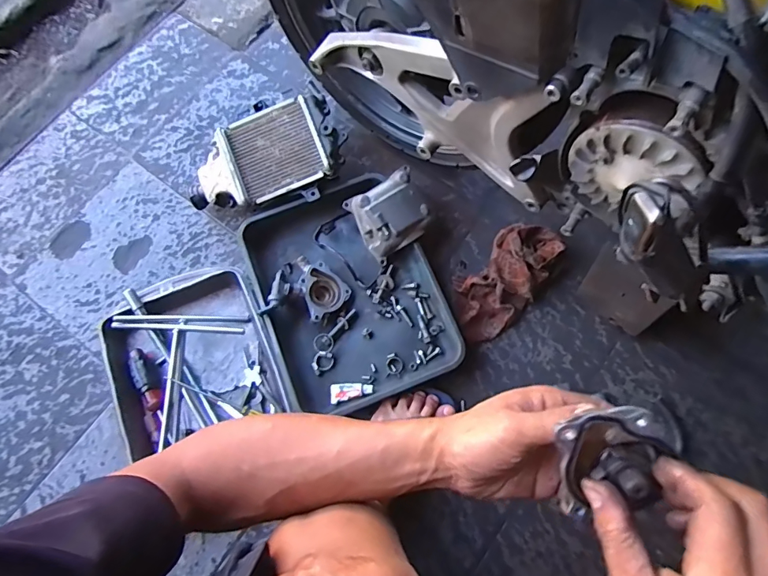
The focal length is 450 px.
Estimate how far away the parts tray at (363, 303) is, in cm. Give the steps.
Edge pixels: (297, 199), (378, 402)
True size ≈ 35.9 cm
Size in pixels = sqrt((378 - 297)^2 + (402 - 199)^2) = 219 px
Depth = focal length * true size / size in pixels = 450 * 35.9 / 219 = 73.8 cm
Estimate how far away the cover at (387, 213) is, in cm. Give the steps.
Edge pixels: (359, 234), (421, 196)
True size ≈ 12.1 cm
Size in pixels = sqrt((421 - 359)^2 + (234 - 196)^2) = 73 px
Depth = focal length * true size / size in pixels = 450 * 12.1 / 73 = 74.6 cm
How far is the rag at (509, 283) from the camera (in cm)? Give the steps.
Edge pixels: (557, 234), (462, 334)
True size ≈ 22.6 cm
Size in pixels = sqrt((557 - 462)^2 + (334 - 234)^2) = 138 px
Depth = focal length * true size / size in pixels = 450 * 22.6 / 138 = 73.7 cm
